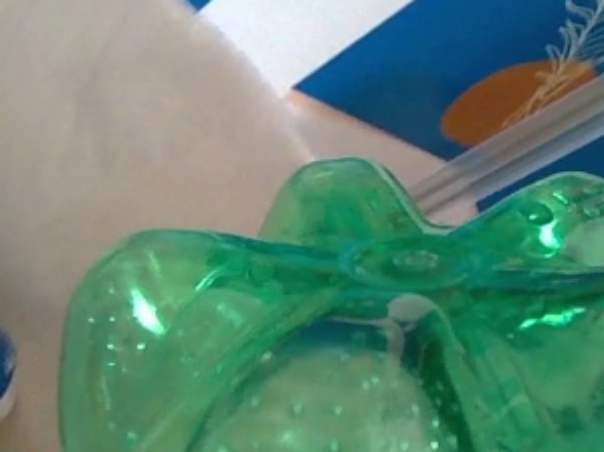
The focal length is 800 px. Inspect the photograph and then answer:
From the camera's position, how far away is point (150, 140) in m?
0.368

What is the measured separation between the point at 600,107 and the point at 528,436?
789 millimetres

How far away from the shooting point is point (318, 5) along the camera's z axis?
24.08 inches

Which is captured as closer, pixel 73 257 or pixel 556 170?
pixel 73 257

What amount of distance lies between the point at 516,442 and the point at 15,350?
0.410 metres

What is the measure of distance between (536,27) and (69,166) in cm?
45.6

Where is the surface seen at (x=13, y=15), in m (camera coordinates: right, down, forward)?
(-0.109, -0.080, 0.326)

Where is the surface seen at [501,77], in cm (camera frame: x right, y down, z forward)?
(19.0, -14.1, 74.6)

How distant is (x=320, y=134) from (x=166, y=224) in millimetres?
413

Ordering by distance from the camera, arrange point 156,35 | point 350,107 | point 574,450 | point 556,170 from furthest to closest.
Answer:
point 556,170, point 350,107, point 156,35, point 574,450

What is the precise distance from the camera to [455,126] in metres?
0.813

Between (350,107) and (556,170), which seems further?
(556,170)

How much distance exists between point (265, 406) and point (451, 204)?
854 mm

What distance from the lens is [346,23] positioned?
63.6 cm

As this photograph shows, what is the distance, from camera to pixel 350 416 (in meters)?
0.064

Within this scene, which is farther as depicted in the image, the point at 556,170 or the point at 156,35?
the point at 556,170

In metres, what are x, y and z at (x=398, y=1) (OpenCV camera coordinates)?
(0.077, -0.175, 0.625)

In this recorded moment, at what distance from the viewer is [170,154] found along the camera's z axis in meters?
0.368

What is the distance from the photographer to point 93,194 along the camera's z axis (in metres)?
0.389

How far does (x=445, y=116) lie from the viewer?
31.07 inches

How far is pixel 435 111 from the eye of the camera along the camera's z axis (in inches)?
30.80

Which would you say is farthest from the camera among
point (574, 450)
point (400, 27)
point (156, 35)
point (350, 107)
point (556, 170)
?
point (556, 170)
